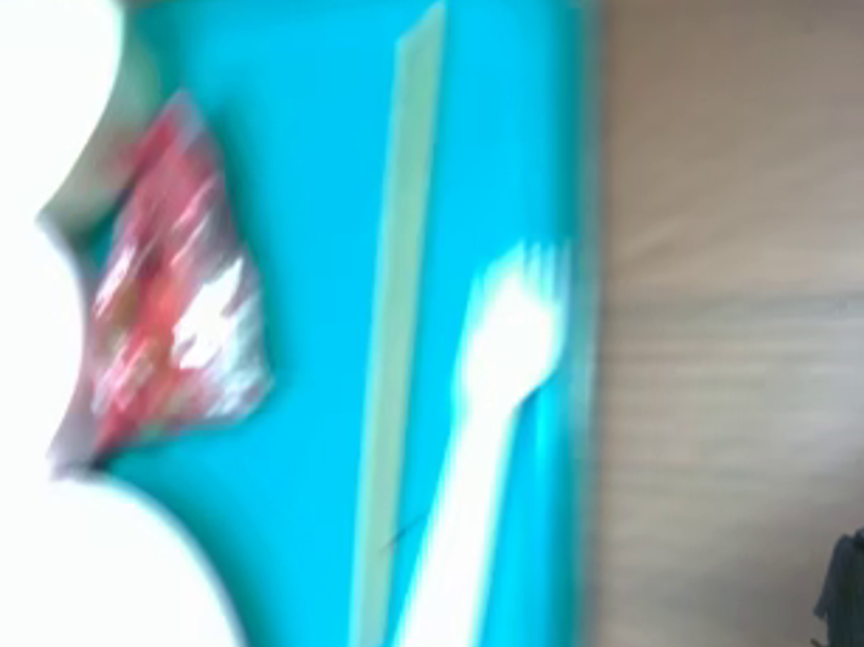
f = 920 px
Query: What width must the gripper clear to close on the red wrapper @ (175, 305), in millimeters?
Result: 62 mm.
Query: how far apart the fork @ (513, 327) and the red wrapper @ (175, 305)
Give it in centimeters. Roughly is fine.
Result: 14 cm.
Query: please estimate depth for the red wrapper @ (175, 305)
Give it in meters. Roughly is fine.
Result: 0.37 m.
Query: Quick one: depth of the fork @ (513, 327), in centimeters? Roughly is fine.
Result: 32 cm.
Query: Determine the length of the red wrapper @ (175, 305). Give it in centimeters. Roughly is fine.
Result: 13 cm.
